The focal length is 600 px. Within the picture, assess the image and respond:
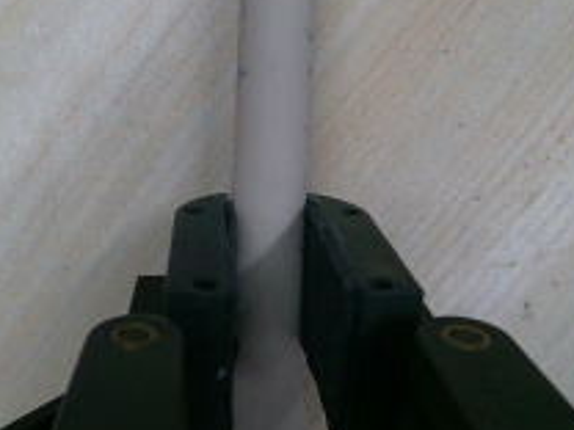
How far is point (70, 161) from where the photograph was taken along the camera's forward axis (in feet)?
0.386

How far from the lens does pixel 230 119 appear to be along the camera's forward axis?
12.0 cm

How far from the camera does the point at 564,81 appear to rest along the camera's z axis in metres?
0.126

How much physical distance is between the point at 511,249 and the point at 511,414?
6.4cm

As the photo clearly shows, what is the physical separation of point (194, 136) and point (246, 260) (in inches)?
1.40

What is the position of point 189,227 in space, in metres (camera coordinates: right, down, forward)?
(-0.015, 0.002, 0.090)

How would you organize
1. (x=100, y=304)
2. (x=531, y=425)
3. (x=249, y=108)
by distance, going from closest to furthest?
(x=531, y=425) → (x=249, y=108) → (x=100, y=304)

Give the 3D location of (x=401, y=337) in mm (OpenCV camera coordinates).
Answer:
(15, 16, 78)

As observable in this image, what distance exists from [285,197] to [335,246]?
0.014 meters

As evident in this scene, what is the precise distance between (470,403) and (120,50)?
0.308ft

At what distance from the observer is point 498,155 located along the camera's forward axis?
12.3 centimetres

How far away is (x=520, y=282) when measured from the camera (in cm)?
12.1

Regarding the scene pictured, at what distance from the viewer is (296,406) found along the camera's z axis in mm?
98

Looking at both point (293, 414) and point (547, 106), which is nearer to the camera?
point (293, 414)

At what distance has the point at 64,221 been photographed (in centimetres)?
11.6

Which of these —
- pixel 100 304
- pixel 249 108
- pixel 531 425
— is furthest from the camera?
pixel 100 304

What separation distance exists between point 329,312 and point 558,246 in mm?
61

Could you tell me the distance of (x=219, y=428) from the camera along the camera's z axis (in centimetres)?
8.1

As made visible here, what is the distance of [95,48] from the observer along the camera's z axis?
0.120 metres

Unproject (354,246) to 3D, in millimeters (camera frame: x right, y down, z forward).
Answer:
(9, 5, 85)

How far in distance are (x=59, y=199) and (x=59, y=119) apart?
16 mm

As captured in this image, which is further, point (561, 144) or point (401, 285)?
point (561, 144)

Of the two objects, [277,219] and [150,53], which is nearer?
[277,219]
